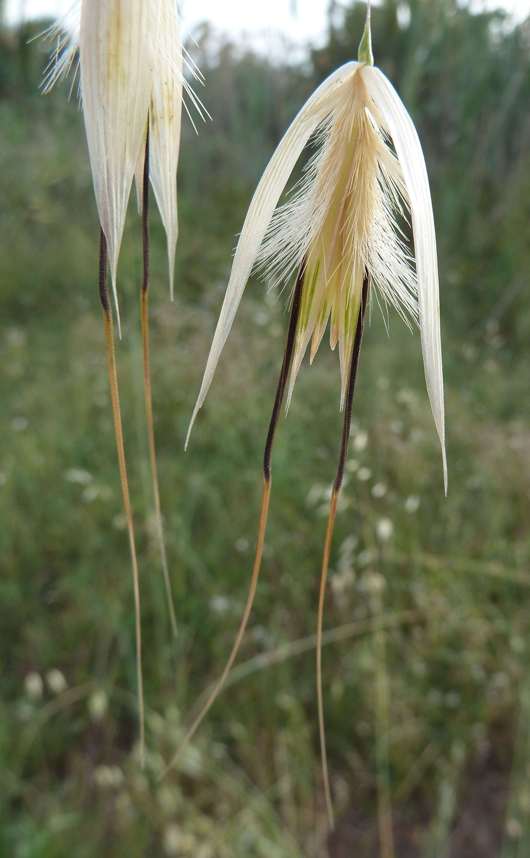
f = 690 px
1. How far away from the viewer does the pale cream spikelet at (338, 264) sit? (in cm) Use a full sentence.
In this image, the depth of the pale cream spikelet at (338, 264) is roughly 6.4 cm.
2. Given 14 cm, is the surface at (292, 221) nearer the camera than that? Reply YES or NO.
YES
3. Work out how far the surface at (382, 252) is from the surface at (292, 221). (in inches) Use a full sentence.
The estimated distance from the surface at (292, 221) to the surface at (382, 252) is 0.4 in.
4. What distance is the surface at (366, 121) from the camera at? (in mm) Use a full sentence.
Looking through the camera, the surface at (366, 121) is about 60 mm away.
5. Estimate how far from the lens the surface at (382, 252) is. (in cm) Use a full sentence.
The z-distance from the camera to the surface at (382, 252) is 6.4 cm.
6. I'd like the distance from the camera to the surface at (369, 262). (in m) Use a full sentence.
Looking through the camera, the surface at (369, 262) is about 0.063 m away.
